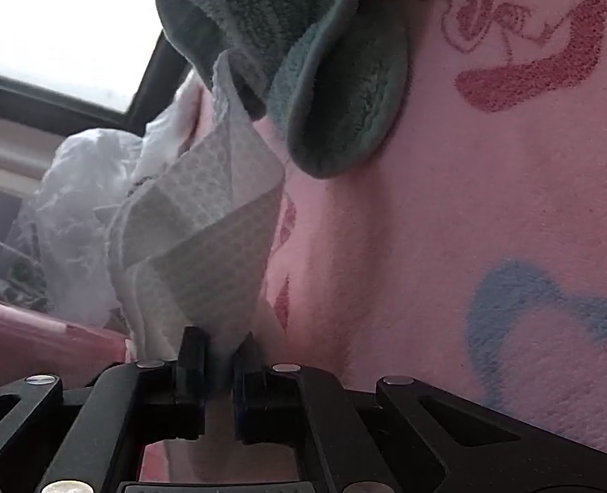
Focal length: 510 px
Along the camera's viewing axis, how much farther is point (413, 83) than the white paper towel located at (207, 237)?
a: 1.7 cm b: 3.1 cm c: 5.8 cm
b
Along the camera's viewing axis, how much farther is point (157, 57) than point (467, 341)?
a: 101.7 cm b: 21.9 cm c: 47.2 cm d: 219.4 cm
c
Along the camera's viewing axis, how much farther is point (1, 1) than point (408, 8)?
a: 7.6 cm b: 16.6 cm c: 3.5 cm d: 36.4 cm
d
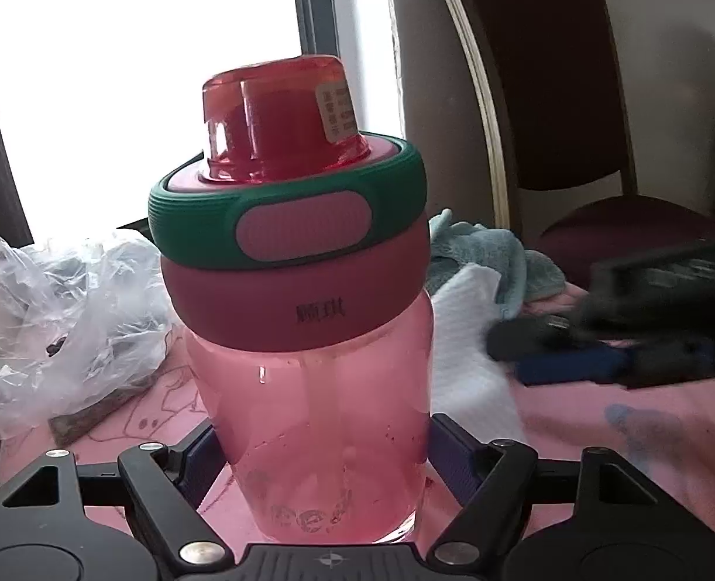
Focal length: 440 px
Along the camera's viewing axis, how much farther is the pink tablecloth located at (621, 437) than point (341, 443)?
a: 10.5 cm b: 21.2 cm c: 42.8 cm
a
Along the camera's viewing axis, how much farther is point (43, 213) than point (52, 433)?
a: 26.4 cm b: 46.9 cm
a
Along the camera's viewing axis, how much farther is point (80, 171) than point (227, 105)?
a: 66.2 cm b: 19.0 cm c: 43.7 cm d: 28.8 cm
c
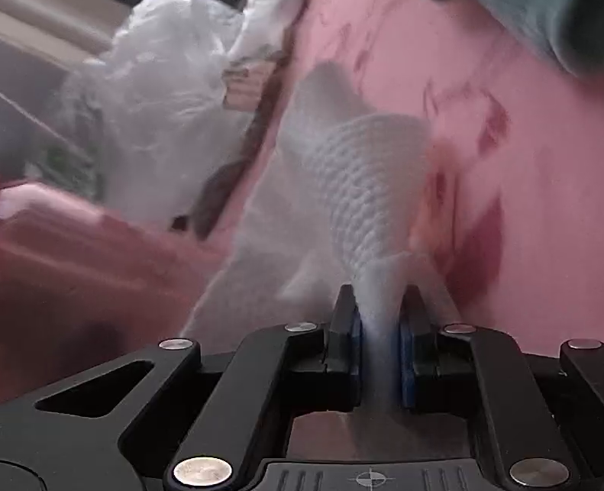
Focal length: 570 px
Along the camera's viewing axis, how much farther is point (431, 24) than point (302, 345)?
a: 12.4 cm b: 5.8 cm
a
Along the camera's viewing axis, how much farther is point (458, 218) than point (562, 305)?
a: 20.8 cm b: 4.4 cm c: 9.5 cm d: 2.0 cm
b
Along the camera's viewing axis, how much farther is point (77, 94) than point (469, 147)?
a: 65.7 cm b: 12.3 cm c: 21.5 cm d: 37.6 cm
c
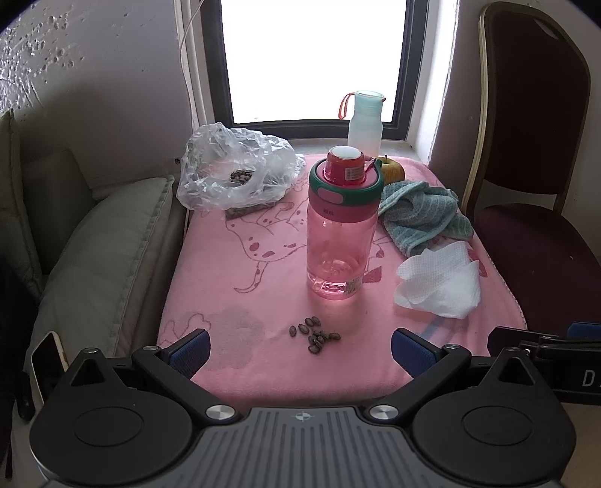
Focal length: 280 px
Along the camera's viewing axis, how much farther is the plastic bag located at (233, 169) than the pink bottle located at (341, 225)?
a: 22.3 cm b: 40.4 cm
a
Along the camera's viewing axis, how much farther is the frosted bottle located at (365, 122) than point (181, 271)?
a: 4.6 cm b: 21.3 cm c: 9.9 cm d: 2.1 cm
c
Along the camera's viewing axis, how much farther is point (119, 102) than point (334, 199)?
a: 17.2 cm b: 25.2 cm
a
